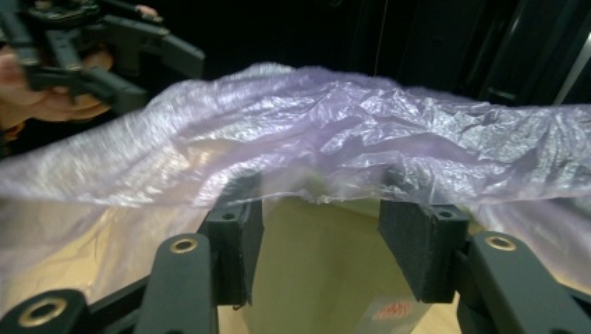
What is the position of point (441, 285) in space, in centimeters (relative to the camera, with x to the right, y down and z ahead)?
(3.8, 3.1, 7.8)

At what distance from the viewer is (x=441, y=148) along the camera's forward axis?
9.5cm

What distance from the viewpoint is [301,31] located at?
4.631ft

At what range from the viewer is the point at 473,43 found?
138.3 centimetres

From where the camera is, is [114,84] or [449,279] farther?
[114,84]

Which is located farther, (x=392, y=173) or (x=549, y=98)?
(x=549, y=98)

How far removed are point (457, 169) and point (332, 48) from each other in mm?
1570

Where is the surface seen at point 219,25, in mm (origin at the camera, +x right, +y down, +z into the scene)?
(-300, -564, 1204)

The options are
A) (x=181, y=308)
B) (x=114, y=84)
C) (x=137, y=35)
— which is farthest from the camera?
(x=137, y=35)

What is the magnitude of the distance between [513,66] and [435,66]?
1.604 feet

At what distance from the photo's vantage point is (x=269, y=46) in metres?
1.370

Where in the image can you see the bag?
(314, 139)

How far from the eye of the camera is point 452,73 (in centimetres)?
141.4

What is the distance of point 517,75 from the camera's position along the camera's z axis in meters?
1.667

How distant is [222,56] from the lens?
4.176 ft

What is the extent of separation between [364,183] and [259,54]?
138.6cm

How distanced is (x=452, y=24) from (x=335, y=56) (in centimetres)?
54.7

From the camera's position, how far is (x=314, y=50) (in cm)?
149.6
